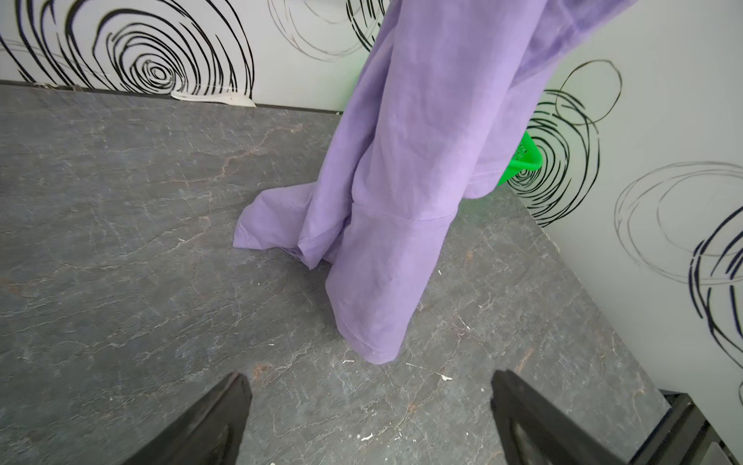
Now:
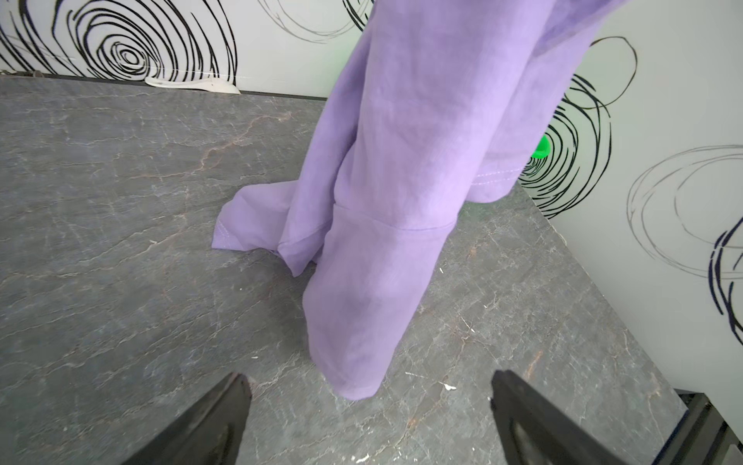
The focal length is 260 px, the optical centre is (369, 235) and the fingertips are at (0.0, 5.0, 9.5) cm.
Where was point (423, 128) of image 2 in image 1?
[432, 145]
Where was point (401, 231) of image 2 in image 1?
[416, 221]
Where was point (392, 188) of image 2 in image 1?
[408, 190]
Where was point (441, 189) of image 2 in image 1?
[446, 189]
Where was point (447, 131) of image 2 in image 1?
[450, 147]
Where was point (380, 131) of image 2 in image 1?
[396, 146]
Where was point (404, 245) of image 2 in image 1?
[419, 233]
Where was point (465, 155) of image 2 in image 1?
[463, 164]
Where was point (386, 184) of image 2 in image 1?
[402, 187]
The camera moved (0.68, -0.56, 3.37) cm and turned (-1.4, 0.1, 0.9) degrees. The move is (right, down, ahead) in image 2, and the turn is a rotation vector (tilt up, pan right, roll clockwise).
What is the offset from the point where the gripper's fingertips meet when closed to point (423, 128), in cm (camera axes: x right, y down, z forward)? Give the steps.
Match in image 1: (432, 145)
Lens distortion: small
Without the rotation = (432, 145) rotated by (1.4, -0.1, -0.9) degrees = (431, 137)
Parallax in y = 137 - 128 = 9 px, too small to triangulate
Estimated depth ≈ 11.1 cm
Right of the camera ≈ 2.3 cm
Down from the camera ≈ -4.3 cm
Offset = (right, down, depth) - fingertips = (2.3, -4.3, 11.1) - (0.0, 5.0, 9.5) = (2.3, -9.3, 1.6) cm
Between the fingers? no
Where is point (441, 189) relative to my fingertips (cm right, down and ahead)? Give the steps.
Match in image 1: (446, 189)
Lens distortion: small
Without the rotation = (446, 189) rotated by (1.4, -0.1, -0.9) degrees = (445, 181)
Parallax in y = 181 - 189 = -8 px, too small to triangulate
Estimated depth ≈ 12.0 cm
Right of the camera = (x - centre x) · depth / focal length = (441 - 369) · 12.0 / 260 = 3.3 cm
Down from the camera = (y - centre y) · depth / focal length = (189 - 235) · 12.0 / 260 = -2.1 cm
Offset = (right, down, depth) - fingertips = (3.3, -2.1, 12.0) - (0.0, 5.0, 9.5) = (3.3, -7.1, 2.5) cm
Between the fingers? no
